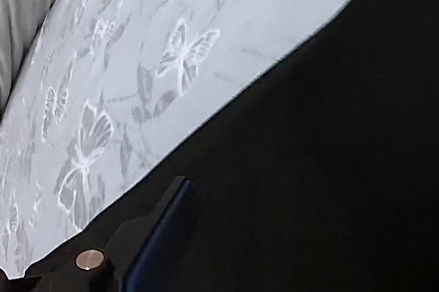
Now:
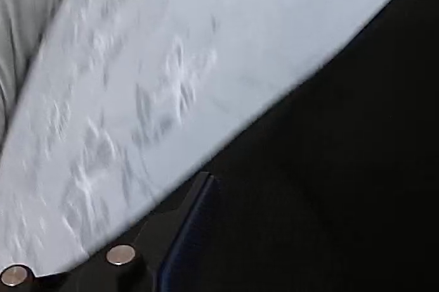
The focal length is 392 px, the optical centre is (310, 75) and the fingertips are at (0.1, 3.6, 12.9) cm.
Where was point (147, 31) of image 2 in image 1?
[150, 15]
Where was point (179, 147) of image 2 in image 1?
[179, 119]
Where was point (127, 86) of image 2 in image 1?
[128, 66]
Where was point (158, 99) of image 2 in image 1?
[161, 75]
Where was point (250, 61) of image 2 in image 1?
[252, 36]
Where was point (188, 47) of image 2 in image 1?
[192, 27]
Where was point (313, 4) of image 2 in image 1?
out of view
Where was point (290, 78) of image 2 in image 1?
[288, 47]
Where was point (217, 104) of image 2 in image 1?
[219, 75]
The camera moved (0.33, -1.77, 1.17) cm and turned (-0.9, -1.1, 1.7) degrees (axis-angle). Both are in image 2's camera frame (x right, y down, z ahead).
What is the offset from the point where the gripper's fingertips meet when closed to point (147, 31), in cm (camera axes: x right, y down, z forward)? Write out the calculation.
Match in image 1: (150, 15)
Lens distortion: too large to triangulate
Estimated depth ~ 32.6 cm
Right of the camera ~ -14.5 cm
Down from the camera ~ -3.9 cm
From the fingertips = (right, down, depth) - fingertips = (-14.5, -3.9, 32.6) - (0.1, 3.6, 12.9) = (-14.6, -7.5, 19.7) cm
Would the fingertips close on that exact spot? no
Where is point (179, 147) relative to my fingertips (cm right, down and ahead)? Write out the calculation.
Match in image 1: (179, 119)
Lens distortion: small
Corrected for the turn = (179, 119) rotated by (0.9, 1.1, -1.7) degrees = (189, 116)
Parallax in y = 116 - 147 = -31 px
Pixels from centre = 116 - 75 = 41 px
Depth = (focal length * move down - pixels from centre * move ahead) / parallax = (392 * (-1.77) - 41 * 1.17) / (-31) = (-693.84 - 47.97) / (-31) = -741.81 / (-31) = 23.9 cm
Right of the camera ~ -8.5 cm
Down from the camera ~ 4.7 cm
From the fingertips = (right, down, depth) - fingertips = (-8.5, 4.7, 23.9) - (0.1, 3.6, 12.9) = (-8.6, 1.1, 11.0) cm
Would the fingertips close on that exact spot? no
